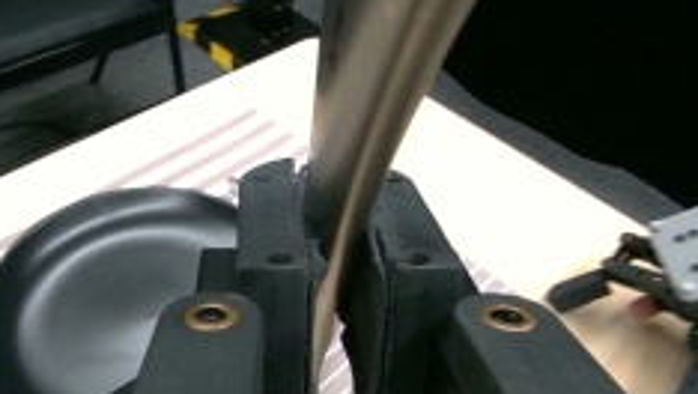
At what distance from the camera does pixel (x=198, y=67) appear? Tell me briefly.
The distance between the lens and pixel (x=198, y=67) is 67.3 in.
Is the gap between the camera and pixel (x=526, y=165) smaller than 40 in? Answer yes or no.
yes
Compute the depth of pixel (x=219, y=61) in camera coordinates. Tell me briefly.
The range from the camera to pixel (x=219, y=61) is 67.9 in.
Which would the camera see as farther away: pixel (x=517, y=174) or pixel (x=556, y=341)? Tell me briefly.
Ranking pixel (x=517, y=174) and pixel (x=556, y=341) by depth, the farther comes out as pixel (x=517, y=174).
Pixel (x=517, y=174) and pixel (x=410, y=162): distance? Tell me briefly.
Going straight from pixel (x=517, y=174) to pixel (x=410, y=162) covers 3.7 in.
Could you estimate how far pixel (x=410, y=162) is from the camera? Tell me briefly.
Relative to the camera, pixel (x=410, y=162) sits at a depth of 22.7 in.
